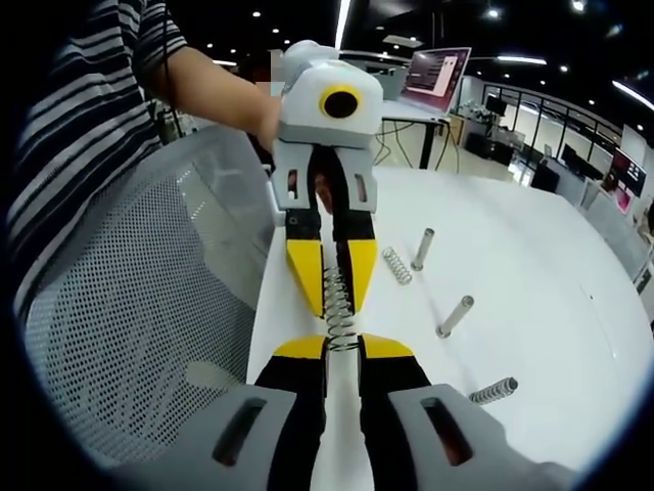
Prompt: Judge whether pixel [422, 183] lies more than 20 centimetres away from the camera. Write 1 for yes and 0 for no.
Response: 1

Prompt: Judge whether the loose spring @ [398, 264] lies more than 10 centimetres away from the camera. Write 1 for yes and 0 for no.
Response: 1

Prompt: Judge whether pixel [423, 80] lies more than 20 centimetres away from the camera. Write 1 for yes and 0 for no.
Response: 1

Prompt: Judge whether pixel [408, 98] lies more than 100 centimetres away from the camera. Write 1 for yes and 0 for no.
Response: 0

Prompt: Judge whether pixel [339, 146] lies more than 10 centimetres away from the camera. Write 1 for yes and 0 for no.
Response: 1

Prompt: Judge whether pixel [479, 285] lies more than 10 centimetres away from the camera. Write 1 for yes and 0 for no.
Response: 1

